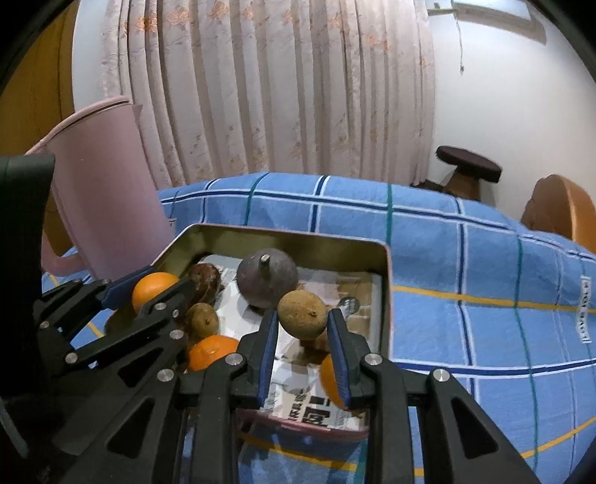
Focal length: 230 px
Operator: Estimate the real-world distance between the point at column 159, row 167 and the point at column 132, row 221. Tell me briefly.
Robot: 60.4 cm
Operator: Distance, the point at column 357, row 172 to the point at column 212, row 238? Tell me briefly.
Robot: Estimated: 130.5 cm.
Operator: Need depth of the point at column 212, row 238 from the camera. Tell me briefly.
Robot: It's 23.1 cm away.
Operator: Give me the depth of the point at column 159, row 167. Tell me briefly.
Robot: Somewhere near 64.7 cm.
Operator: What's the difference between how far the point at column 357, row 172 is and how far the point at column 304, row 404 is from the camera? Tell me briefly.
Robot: by 121.7 cm
